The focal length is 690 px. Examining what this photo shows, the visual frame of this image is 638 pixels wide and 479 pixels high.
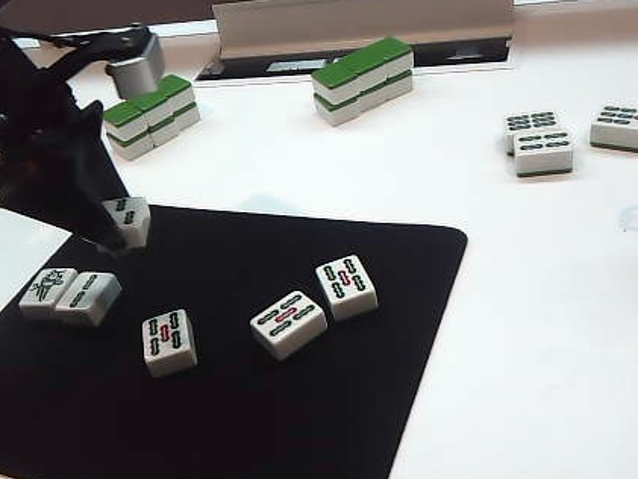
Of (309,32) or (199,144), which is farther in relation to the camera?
(309,32)

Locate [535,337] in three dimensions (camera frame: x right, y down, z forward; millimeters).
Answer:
(140, 63, 449)

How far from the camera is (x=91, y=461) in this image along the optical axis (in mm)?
434

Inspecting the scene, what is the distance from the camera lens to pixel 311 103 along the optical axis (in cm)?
76.0

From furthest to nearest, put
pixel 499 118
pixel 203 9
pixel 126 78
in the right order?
pixel 203 9 → pixel 499 118 → pixel 126 78

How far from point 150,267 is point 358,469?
0.275 metres

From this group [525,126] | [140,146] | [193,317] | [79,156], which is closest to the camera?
[79,156]

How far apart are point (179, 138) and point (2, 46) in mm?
336

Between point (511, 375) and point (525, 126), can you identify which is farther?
point (525, 126)

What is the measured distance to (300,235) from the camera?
577 mm

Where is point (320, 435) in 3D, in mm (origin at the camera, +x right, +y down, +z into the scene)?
(1, 120, 416)

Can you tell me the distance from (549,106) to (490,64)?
0.111 m

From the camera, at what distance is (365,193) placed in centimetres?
61.0

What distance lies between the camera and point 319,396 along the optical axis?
44.0 cm

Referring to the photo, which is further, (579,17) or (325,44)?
(325,44)

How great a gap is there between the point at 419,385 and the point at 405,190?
0.216 metres

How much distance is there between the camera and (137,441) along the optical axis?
0.439 meters

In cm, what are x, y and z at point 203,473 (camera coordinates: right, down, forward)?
(-7.0, 14.2, 41.0)

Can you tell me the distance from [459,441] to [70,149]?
0.300 meters

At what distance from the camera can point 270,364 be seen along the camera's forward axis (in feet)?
1.540

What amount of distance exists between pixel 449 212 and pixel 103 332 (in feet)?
0.956

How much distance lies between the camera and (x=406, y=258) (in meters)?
0.529

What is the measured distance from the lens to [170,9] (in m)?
0.954
